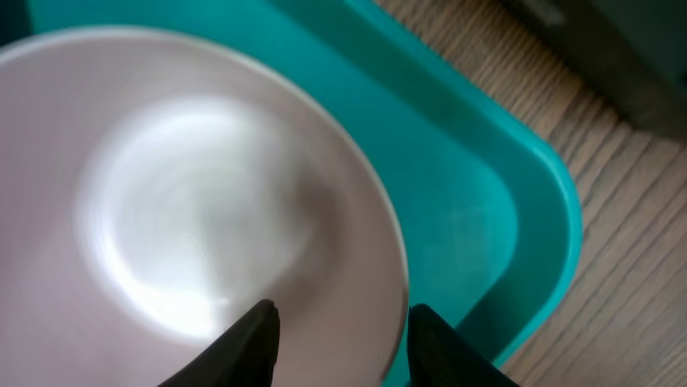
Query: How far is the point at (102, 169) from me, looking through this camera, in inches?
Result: 4.3 in
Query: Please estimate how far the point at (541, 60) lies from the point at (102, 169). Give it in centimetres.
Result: 14.7 cm
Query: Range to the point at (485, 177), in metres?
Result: 0.126 m
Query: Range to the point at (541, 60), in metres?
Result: 0.116 m
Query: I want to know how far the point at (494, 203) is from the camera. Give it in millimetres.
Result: 129 mm
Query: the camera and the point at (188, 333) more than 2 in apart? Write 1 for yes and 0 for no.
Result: 1
